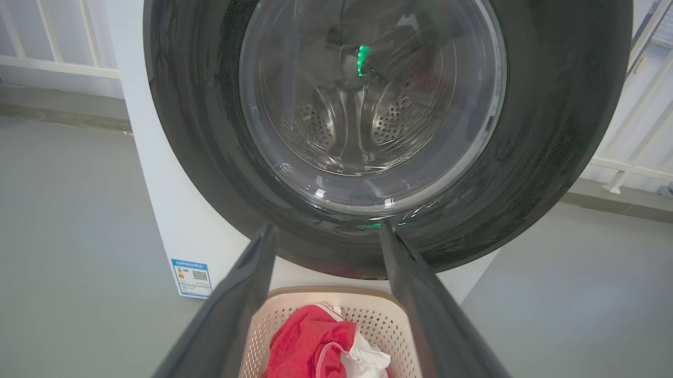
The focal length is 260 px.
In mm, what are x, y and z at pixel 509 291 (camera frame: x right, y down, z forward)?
(467, 291, 675)

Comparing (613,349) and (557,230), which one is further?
(557,230)

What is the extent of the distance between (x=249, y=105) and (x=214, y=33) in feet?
0.277

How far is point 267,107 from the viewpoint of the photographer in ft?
1.065

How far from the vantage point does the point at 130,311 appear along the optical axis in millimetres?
462

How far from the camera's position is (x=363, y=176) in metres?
0.384

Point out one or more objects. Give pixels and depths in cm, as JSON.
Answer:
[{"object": "door", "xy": [551, 130], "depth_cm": 26.9}, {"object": "clothes", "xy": [305, 341], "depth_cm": 34.6}, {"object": "blue label", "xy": [191, 277], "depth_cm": 46.0}]

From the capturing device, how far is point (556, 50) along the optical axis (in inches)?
9.34

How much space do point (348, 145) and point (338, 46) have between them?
0.128 metres

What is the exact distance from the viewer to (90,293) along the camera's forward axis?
0.469 metres

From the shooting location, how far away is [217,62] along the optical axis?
26.4 centimetres

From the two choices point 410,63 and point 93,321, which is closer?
point 410,63

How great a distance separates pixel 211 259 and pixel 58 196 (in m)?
0.549

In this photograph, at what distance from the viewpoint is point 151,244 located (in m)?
0.575

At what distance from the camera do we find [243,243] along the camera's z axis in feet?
1.357

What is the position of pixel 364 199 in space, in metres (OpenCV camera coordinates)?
(0.043, 0.025, 0.382)

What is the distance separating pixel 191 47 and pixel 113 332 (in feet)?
1.638

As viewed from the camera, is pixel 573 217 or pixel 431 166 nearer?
pixel 431 166
